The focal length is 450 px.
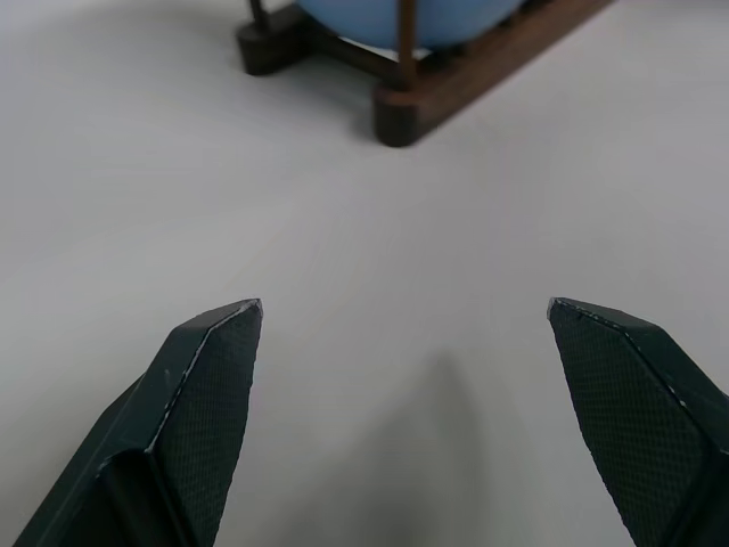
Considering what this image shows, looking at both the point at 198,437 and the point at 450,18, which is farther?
the point at 450,18

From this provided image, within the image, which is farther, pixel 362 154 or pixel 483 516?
pixel 362 154

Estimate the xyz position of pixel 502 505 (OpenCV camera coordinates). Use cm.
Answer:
(3.1, 5.2, 10.0)

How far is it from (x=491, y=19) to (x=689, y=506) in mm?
183

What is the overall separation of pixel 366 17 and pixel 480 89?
0.212ft

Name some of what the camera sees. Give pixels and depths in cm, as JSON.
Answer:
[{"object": "rack", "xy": [456, 98], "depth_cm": 19.6}]

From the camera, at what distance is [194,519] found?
64 millimetres

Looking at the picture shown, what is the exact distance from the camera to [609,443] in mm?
78

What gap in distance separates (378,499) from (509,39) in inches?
7.93

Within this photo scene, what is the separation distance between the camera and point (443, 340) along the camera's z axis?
0.131 meters

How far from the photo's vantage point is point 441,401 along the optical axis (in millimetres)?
120

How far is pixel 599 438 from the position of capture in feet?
0.267

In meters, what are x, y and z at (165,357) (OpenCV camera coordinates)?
(-0.031, 0.013, 0.070)

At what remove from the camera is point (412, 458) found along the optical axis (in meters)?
0.111

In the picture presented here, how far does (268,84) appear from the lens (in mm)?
230

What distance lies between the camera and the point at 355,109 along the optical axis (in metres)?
0.212

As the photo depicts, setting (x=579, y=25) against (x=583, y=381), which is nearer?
(x=583, y=381)

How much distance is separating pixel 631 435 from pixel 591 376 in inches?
0.58
